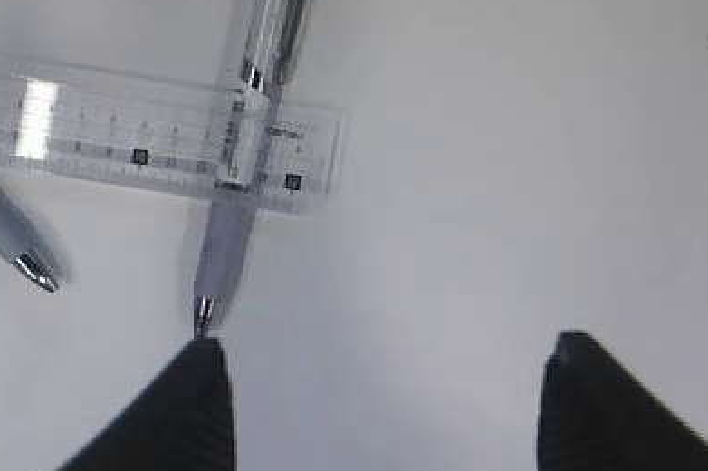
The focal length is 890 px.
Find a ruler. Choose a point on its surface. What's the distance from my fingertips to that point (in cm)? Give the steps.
Where the fingertips would meet: at (381, 360), depth ≈ 12.1 cm
Ruler: at (17, 113), depth ≈ 29.2 cm
Forward = object depth − fingertip depth = 29.2 − 12.1 = 17.1 cm
Right of the fingertips ≈ -12.0 cm
Down from the fingertips ≈ -4.5 cm
Straight-line distance = √(forward² + right² + down²) = √(17.1² + (-12.0)² + (-4.5)²) = 21.4 cm
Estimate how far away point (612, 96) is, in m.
0.30
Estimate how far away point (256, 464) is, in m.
0.32
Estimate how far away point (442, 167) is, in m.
0.30
